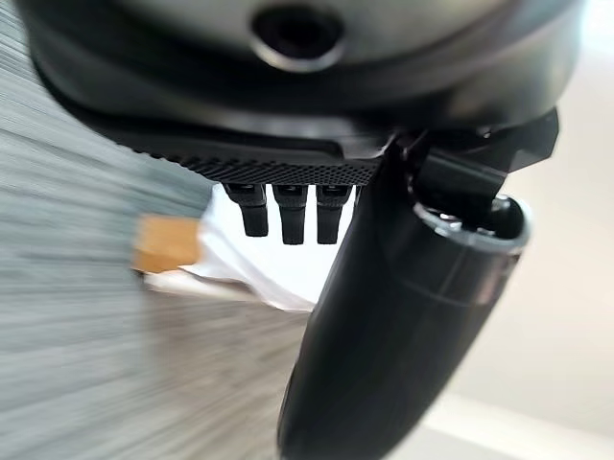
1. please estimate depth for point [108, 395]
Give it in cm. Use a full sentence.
Looking through the camera, point [108, 395] is about 65.7 centimetres away.
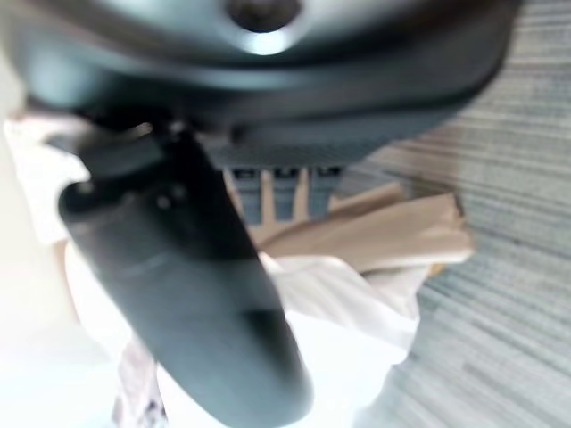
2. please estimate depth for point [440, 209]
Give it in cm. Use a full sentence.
Looking through the camera, point [440, 209] is about 48.4 centimetres away.
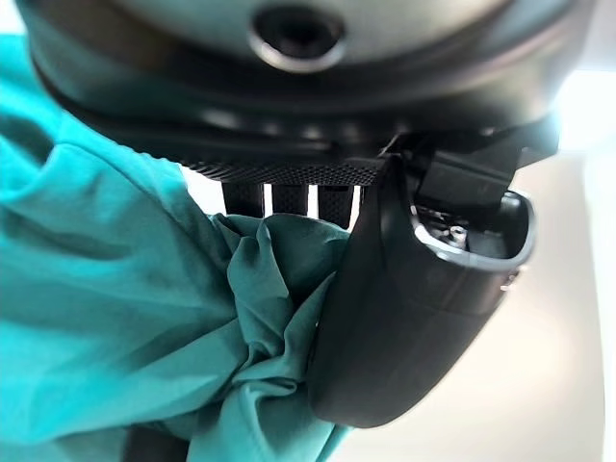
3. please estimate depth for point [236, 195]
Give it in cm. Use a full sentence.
Looking through the camera, point [236, 195] is about 10.4 centimetres away.
